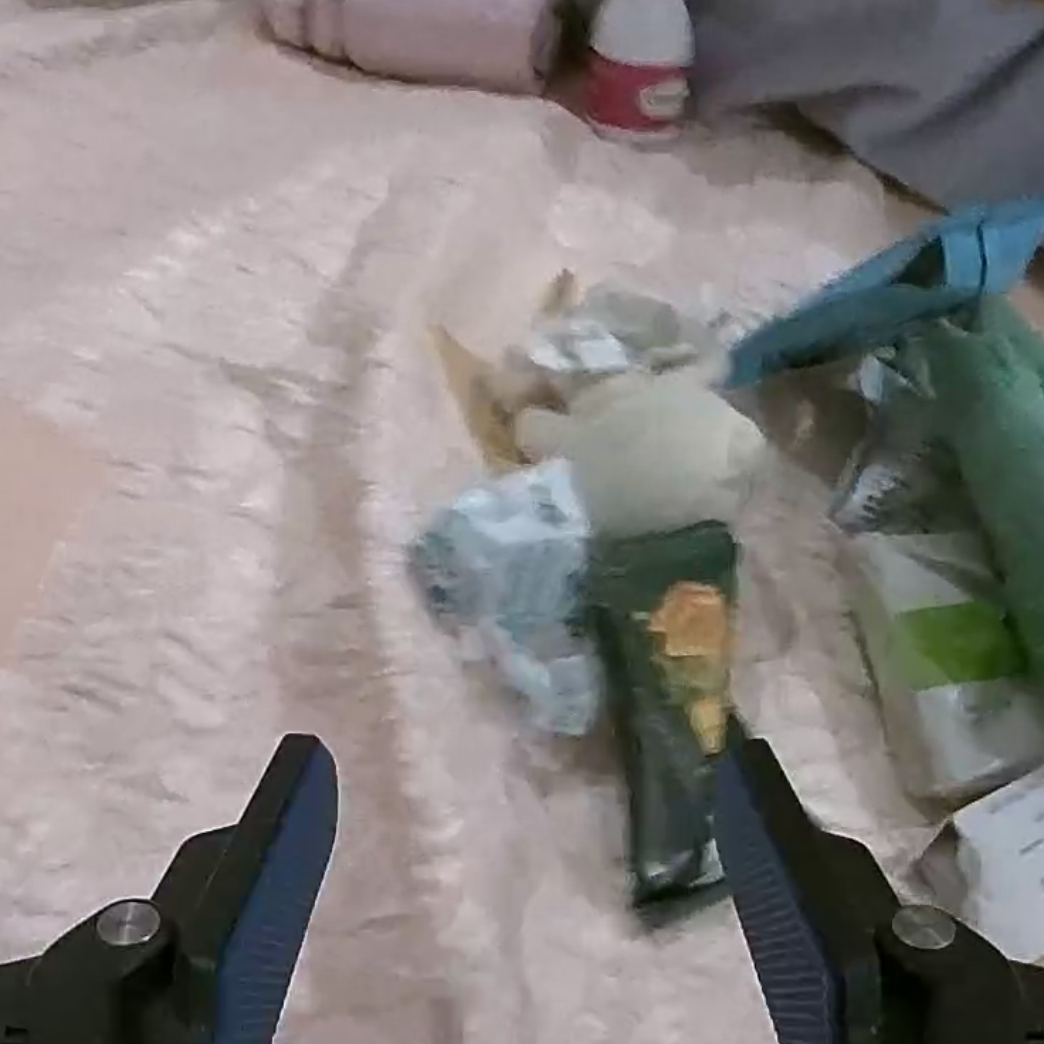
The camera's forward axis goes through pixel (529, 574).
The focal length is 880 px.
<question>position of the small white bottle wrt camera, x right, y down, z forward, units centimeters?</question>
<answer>(5.6, -24.1, 35.7)</answer>
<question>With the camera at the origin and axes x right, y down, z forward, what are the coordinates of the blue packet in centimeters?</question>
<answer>(10.3, -7.2, 22.2)</answer>
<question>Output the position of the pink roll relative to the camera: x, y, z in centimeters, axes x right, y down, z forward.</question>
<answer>(-5.0, -26.7, 37.7)</answer>
